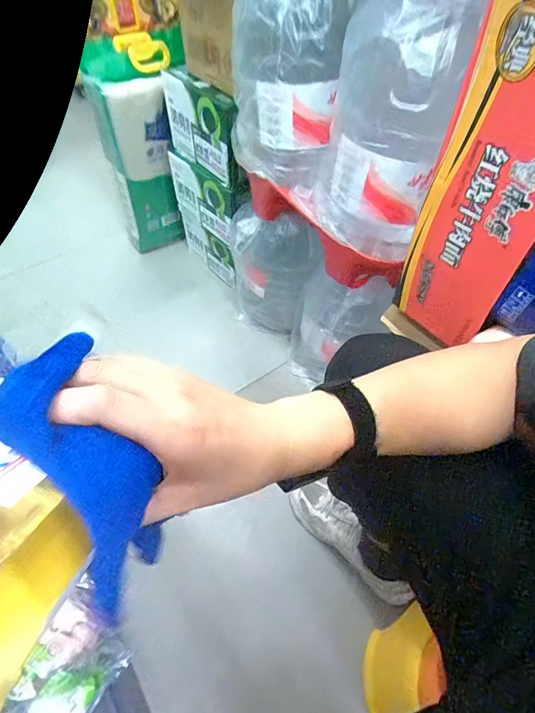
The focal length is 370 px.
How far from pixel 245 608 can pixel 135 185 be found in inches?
43.49

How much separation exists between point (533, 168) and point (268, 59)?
0.42 metres

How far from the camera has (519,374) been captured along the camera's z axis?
1.025ft

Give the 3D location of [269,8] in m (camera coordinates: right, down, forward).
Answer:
(0.003, -0.481, 0.513)

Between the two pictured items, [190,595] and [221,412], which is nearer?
[221,412]

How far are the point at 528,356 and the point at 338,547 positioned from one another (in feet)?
1.81

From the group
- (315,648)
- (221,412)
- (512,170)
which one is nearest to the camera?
(221,412)

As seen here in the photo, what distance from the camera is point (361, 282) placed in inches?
28.72

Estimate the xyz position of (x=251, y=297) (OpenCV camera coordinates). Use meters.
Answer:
(-0.044, -0.163, 1.020)

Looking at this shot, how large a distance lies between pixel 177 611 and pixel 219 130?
982mm

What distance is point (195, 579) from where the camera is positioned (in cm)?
72.8

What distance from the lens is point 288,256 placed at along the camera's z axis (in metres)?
0.85

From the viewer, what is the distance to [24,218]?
130.2 centimetres

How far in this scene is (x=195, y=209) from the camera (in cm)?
105.8

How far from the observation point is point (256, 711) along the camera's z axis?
0.64 metres

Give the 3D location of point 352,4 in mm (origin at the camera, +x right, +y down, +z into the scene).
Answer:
(113, -468, 493)

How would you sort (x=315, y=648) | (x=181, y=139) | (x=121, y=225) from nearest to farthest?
(x=315, y=648)
(x=181, y=139)
(x=121, y=225)

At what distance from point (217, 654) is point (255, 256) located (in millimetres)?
808

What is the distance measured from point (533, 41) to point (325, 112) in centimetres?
32.7

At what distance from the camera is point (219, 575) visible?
0.74 metres

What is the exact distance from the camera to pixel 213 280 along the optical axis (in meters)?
1.25

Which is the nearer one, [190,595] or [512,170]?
[512,170]

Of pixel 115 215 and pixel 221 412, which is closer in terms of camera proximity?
pixel 221 412
